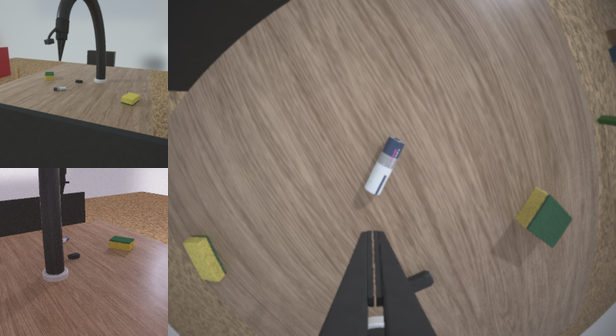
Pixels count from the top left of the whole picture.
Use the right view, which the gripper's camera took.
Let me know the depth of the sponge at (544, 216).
About 26.1 cm.

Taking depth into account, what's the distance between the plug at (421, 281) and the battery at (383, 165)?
About 19.1 cm.

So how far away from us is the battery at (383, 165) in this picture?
About 24.7 cm.

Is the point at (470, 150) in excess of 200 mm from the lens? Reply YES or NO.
YES.

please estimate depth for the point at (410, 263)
About 30.7 cm.

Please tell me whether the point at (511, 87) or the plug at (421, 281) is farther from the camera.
The plug at (421, 281).

